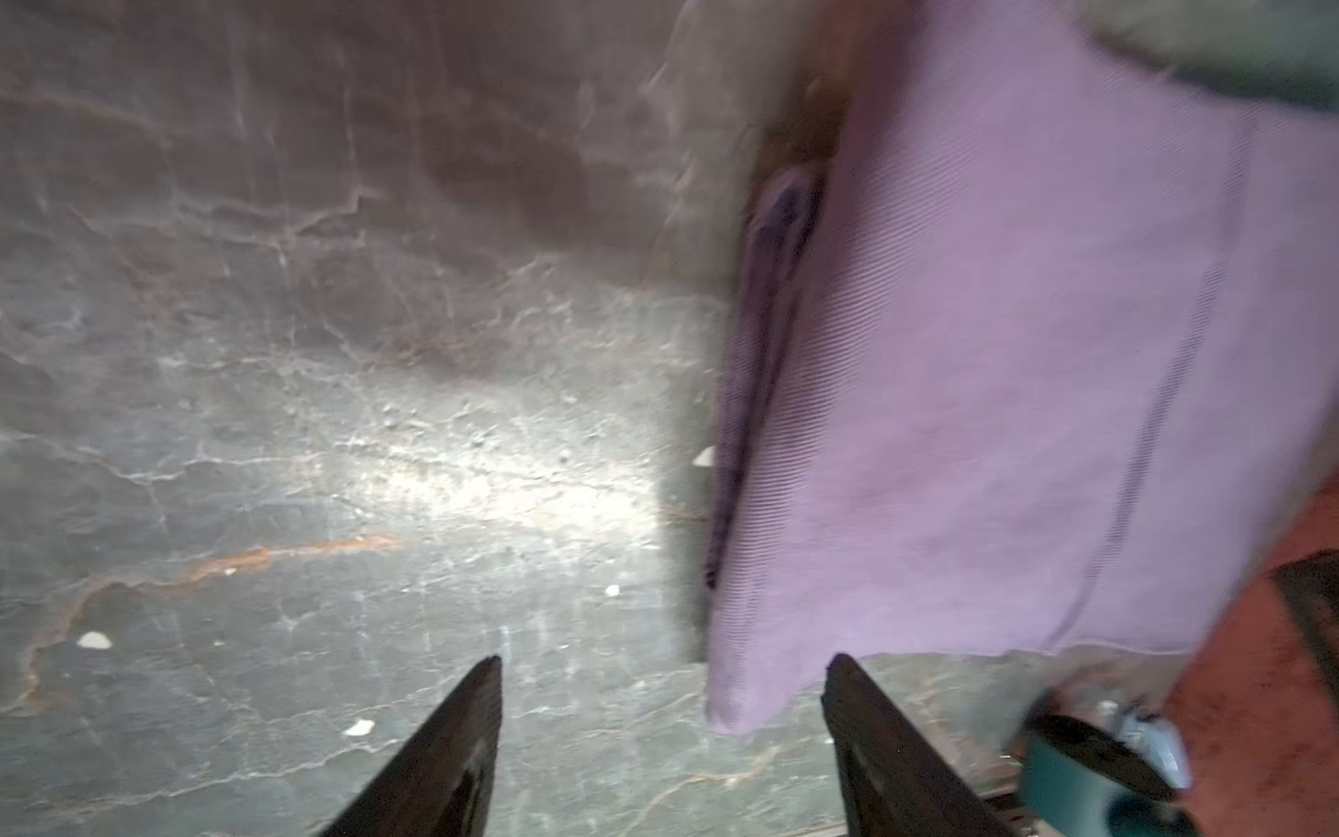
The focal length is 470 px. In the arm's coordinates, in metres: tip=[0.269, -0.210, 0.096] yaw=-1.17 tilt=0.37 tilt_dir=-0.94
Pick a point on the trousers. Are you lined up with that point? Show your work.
Trousers: pixel (978, 398)
Where the gripper would land: (582, 478)
Offset right in the image ≈ 0.121 m
Offset up in the image ≈ 0.029 m
Image right, in the arm's axes = (cos(yaw), sin(yaw)) = (cos(-1.17), sin(-1.17)) = (0.390, -0.921)
Image up, in the arm's axes = (-sin(yaw), cos(yaw)) = (0.921, 0.390)
Move = offset right × image right + offset up × image up = 0.121 × (0.390, -0.921) + 0.029 × (0.921, 0.390) = (0.074, -0.100) m
Goal = tip + move = (0.269, -0.210) + (0.074, -0.100) = (0.343, -0.310) m
Distance to move = √(0.074² + (-0.100)²) = 0.124 m
Lined up (within 0.02 m)? 0.124 ≥ 0.02, so no
